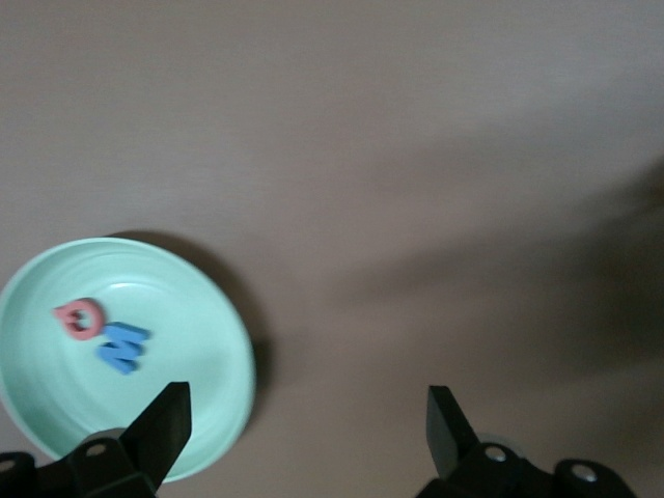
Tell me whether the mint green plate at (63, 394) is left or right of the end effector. Left
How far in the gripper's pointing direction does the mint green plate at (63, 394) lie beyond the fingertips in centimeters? 15.5cm
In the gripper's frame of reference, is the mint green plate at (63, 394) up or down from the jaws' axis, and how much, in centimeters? Down by 6.7cm
